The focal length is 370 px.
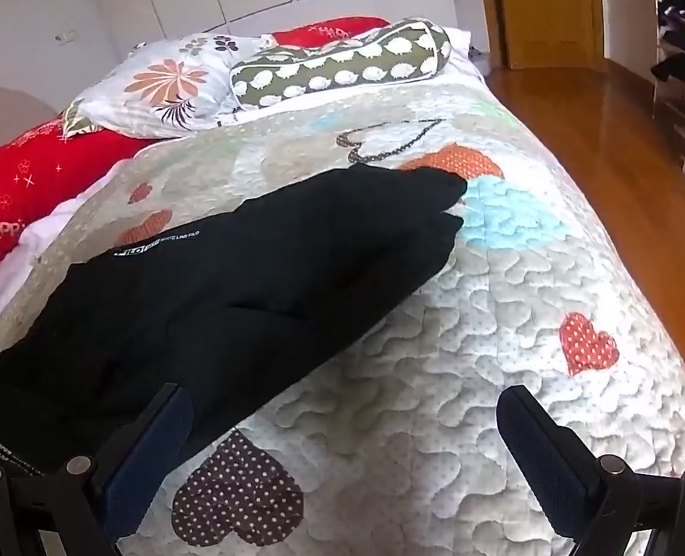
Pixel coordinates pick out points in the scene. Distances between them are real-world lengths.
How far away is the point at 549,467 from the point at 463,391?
0.386 feet

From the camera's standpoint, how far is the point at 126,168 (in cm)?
48.2

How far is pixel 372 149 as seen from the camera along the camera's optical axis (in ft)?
1.258

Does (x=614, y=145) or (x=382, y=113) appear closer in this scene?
(x=382, y=113)

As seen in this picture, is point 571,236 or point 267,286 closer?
point 267,286

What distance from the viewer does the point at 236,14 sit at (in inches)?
66.54

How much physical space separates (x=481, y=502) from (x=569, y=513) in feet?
0.324

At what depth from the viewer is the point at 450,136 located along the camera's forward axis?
1.236 ft

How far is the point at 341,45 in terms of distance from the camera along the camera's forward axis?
1.850ft

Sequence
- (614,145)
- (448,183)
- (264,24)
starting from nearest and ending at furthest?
(448,183) → (614,145) → (264,24)

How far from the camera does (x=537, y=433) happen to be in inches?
3.19

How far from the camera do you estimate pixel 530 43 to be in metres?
1.908

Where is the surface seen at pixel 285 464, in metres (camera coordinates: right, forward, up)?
(-0.030, 0.177, -0.100)

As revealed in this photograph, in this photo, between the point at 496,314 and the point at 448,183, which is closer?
the point at 496,314

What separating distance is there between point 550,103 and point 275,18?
1655mm

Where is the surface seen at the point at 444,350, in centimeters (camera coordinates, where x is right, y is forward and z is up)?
(6.0, 20.9, -4.3)

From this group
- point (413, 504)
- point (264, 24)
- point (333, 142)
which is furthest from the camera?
point (264, 24)

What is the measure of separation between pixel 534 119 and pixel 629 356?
1772mm

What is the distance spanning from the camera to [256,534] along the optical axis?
0.491ft

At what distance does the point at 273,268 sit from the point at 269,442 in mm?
106

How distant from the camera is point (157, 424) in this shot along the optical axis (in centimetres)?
8.3

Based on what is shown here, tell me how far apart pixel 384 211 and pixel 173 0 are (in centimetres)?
230.7

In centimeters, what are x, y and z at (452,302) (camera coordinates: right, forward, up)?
(7.1, 23.2, -1.6)
